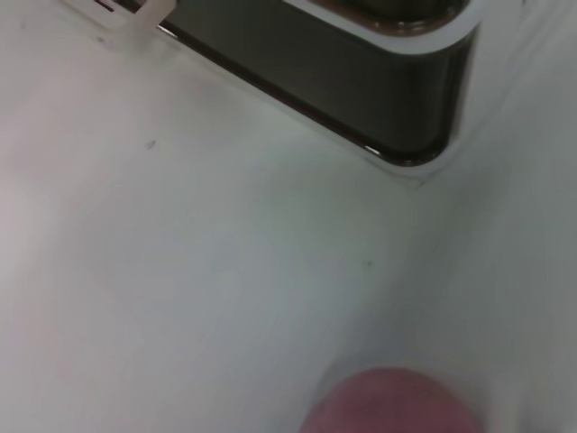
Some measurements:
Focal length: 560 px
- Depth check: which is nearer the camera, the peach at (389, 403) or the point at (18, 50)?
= peach at (389, 403)
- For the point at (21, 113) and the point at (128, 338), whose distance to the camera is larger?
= point at (21, 113)
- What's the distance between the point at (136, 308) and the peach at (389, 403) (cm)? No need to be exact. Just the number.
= 12
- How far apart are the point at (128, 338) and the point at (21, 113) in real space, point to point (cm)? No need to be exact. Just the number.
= 14
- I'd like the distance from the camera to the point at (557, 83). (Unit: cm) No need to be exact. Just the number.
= 24
